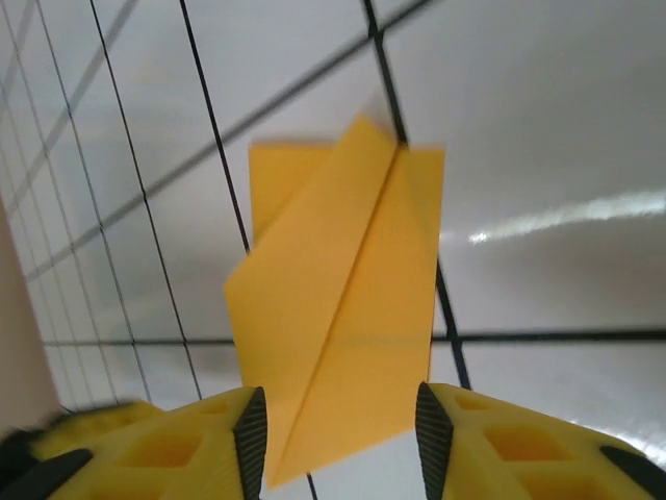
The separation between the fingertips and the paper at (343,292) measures 7.1 centimetres.
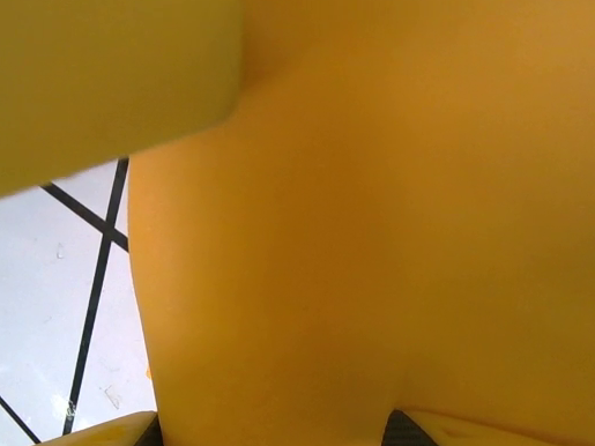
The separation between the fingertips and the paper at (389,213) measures 4.9 centimetres.
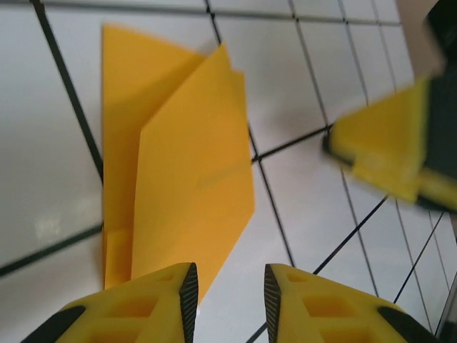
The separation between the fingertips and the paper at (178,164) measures 7.4 centimetres.
